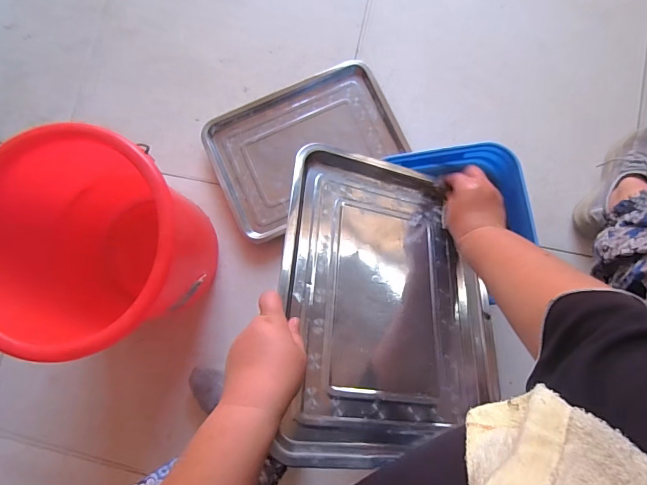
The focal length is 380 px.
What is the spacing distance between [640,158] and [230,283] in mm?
809

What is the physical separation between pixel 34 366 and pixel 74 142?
1.601 feet

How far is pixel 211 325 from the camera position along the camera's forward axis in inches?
30.43

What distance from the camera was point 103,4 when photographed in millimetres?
883

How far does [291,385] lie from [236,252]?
46.8 centimetres

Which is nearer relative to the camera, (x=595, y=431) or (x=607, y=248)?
(x=595, y=431)

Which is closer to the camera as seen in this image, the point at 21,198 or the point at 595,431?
the point at 595,431

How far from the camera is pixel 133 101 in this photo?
0.87 metres

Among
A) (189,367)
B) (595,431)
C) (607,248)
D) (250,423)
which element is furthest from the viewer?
(189,367)

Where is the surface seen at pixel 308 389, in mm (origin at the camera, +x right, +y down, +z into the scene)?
(-16, 160, 418)

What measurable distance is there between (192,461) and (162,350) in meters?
0.54

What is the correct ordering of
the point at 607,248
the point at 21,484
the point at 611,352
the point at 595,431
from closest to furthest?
the point at 595,431, the point at 611,352, the point at 607,248, the point at 21,484

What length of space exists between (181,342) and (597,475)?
749 mm

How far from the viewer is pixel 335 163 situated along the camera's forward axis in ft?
1.78

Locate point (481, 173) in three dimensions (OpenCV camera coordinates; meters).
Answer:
(0.220, -0.095, 0.519)

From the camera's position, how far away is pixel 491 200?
1.633ft

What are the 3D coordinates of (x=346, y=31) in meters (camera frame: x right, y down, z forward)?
(0.052, -0.461, 0.825)

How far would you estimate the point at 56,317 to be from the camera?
0.63m

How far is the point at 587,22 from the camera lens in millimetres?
778

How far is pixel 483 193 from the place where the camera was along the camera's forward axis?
500 millimetres

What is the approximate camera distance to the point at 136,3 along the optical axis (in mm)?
876

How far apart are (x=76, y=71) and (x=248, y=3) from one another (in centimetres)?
41.6
